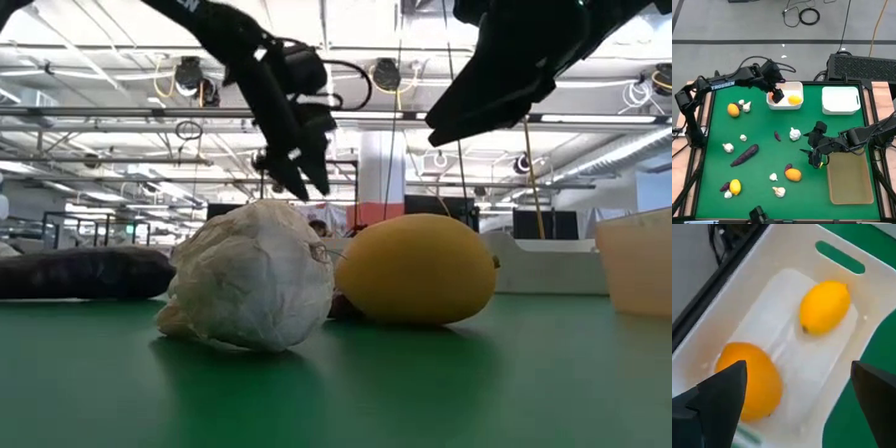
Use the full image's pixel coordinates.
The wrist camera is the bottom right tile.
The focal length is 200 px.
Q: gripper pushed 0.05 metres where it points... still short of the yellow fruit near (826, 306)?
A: yep
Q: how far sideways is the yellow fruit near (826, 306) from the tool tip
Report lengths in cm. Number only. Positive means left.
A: -3.6
